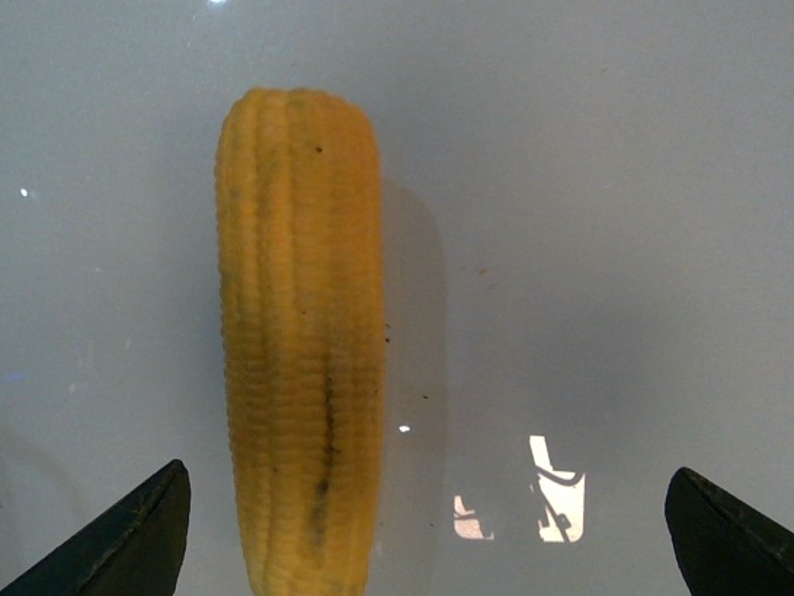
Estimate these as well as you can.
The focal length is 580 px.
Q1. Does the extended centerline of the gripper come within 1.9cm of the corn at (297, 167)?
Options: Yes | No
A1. No

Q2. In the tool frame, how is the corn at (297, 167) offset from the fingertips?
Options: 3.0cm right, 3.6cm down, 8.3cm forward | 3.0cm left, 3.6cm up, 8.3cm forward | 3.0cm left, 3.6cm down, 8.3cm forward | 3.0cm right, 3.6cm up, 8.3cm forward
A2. 3.0cm left, 3.6cm up, 8.3cm forward

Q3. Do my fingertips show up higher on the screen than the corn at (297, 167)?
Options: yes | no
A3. no

